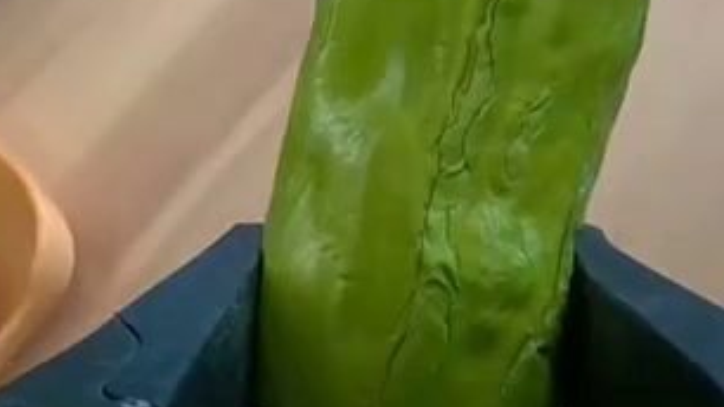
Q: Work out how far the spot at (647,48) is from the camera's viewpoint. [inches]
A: Estimated at 14.5 inches.
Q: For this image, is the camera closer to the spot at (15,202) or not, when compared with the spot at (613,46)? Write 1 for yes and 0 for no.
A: 0
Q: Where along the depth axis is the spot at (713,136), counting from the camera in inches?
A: The camera is 14.3 inches from the spot at (713,136).
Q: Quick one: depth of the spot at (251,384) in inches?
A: Close to 3.7 inches.
